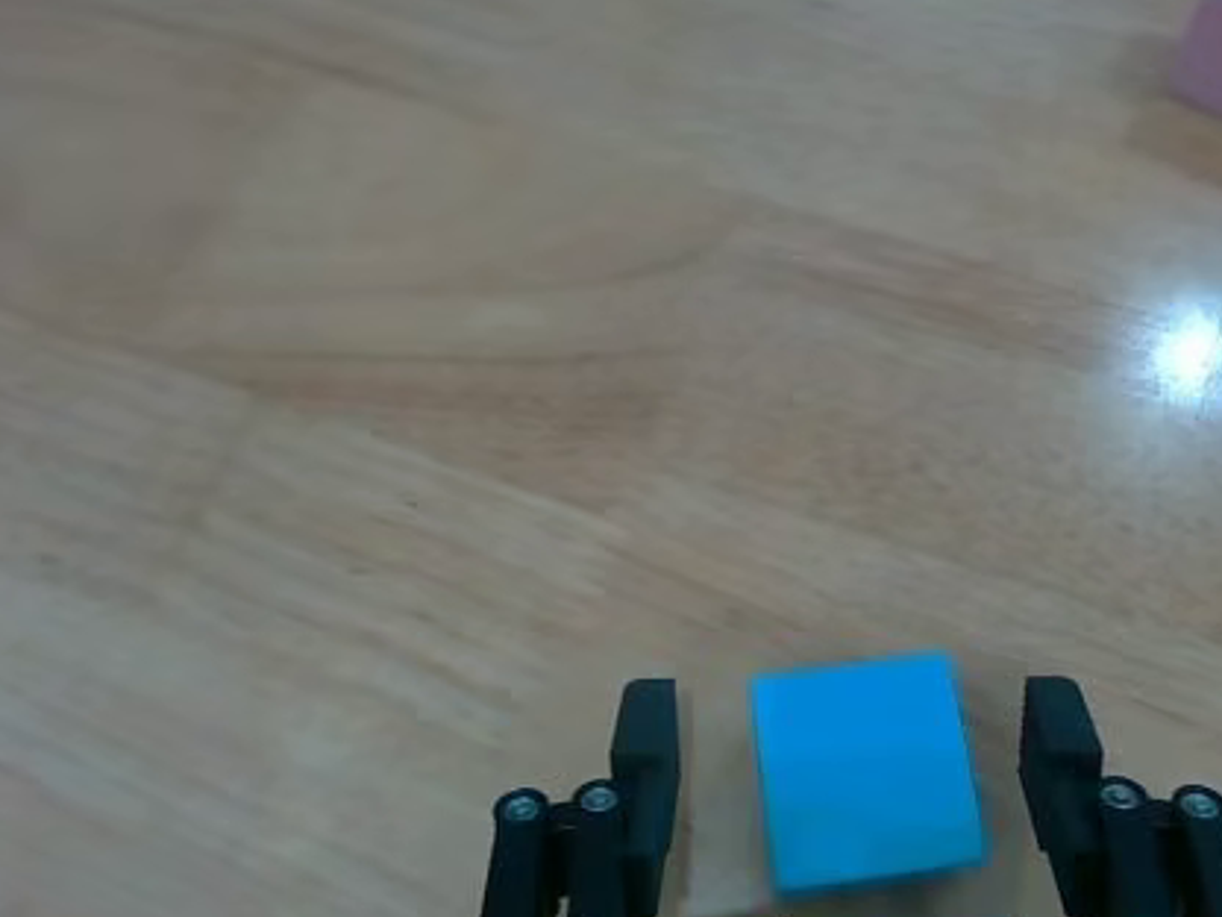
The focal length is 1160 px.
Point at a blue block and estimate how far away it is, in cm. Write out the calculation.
Pixel: (868, 786)
Endpoints: (851, 665), (881, 881)
Apparent size = sqrt((881 - 851)^2 + (881 - 665)^2) = 218 px
Actual size ≈ 3.0 cm
Distance from the camera = focal length * actual size / apparent size = 1160 * 3.0 / 218 = 16.0 cm
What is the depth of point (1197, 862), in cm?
13.6
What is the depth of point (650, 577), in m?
0.21
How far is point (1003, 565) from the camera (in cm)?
20.8
